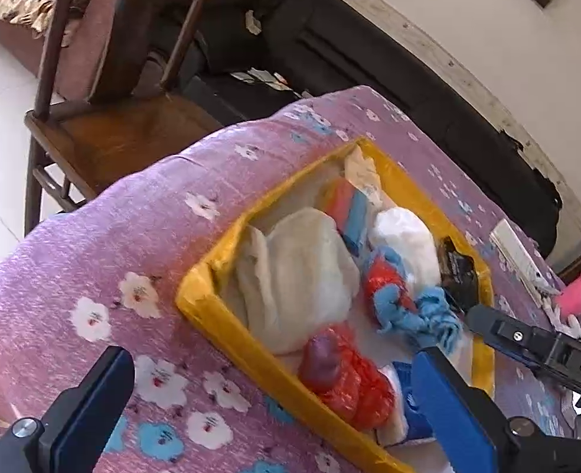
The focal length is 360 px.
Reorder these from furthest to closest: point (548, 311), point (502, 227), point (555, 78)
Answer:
point (555, 78) → point (502, 227) → point (548, 311)

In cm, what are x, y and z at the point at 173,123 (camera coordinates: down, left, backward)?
(-25.9, 26.4, -76.8)

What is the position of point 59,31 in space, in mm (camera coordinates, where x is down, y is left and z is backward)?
(-349, 381, -447)

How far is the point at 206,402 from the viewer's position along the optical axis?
152 mm

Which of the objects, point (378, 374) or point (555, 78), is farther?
point (555, 78)

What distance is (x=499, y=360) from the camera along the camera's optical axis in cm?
37.6

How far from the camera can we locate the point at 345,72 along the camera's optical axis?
152.3 cm

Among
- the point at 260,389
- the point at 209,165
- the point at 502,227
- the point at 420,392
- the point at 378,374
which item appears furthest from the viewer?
the point at 502,227

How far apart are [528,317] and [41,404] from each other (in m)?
0.67

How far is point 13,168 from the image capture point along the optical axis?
91.8 cm

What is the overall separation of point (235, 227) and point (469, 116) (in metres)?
1.70

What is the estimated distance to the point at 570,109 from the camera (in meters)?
1.41

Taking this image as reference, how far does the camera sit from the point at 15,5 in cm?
100.2

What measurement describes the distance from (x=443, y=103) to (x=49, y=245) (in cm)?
170.6

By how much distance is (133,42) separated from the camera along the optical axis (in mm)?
627

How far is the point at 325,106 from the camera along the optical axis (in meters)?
0.51

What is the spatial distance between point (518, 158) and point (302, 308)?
181.7 centimetres

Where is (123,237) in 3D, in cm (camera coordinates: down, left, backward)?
(0.0, 9.0, -18.3)

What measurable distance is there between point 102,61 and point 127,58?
0.210ft

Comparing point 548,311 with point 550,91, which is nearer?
point 548,311

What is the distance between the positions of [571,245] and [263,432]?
7.590 ft

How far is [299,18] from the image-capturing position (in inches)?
57.74

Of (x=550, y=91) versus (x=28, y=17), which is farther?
(x=550, y=91)
